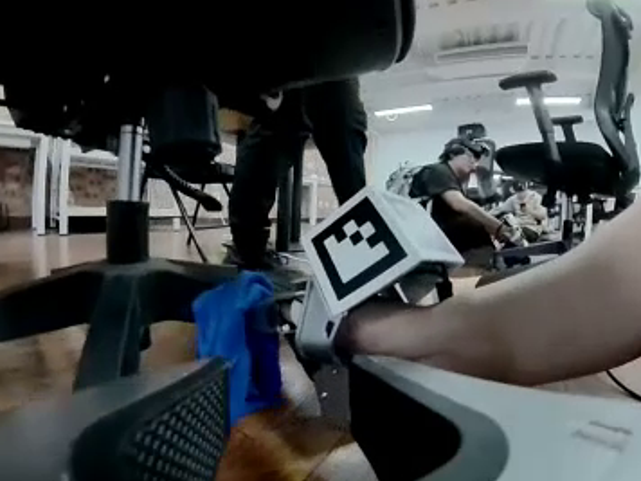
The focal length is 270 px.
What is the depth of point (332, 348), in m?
0.159
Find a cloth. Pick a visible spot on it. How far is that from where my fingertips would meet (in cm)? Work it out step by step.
Where the fingertips would meet: pixel (306, 347), depth ~ 11.0 cm
Cloth: pixel (240, 332), depth ~ 24.2 cm
Forward = object depth - fingertip depth = 24.2 - 11.0 = 13.2 cm
Right of the fingertips ~ -5.3 cm
Down from the fingertips ~ 5.0 cm
Distance = sqrt(forward**2 + right**2 + down**2) = sqrt(13.2**2 + (-5.3)**2 + 5.0**2) = 15.1 cm
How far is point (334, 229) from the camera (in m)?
0.180
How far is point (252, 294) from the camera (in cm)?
26.3
